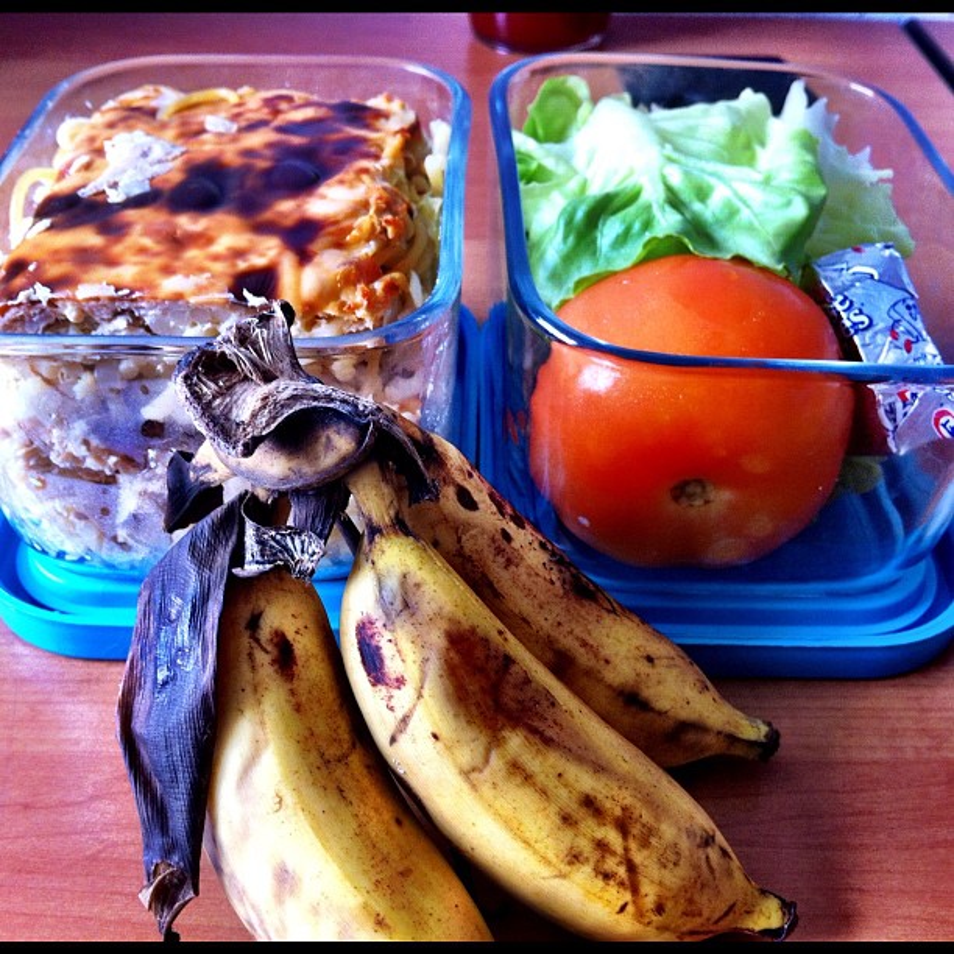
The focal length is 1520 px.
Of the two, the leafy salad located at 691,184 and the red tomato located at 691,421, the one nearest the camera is the red tomato.
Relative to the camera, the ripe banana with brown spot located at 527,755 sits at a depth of 12 inches.
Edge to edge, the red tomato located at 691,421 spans 3 inches.
